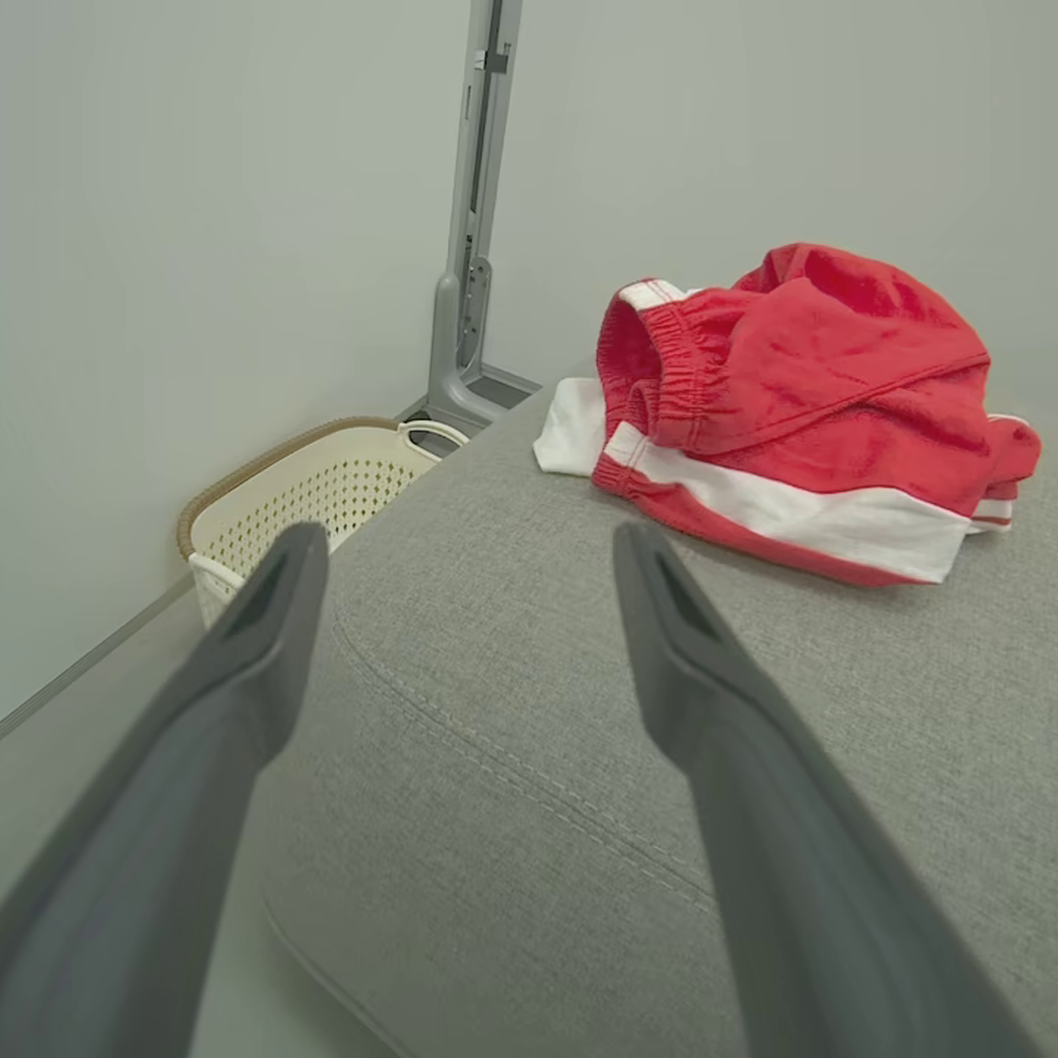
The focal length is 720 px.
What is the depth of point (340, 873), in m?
0.31
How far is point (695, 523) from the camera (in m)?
0.32
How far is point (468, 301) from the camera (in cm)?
105.2
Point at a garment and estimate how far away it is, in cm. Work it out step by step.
Pixel: (778, 420)
Endpoints: (603, 323), (1017, 493)
Span in pixels = sqrt((1017 - 603)^2 + (493 - 323)^2) = 448 px
True span ≈ 21.1 cm
Depth = focal length * true span / span in pixels = 720 * 21.1 / 448 = 33.9 cm
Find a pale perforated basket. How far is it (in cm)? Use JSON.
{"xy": [326, 479], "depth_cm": 79.5}
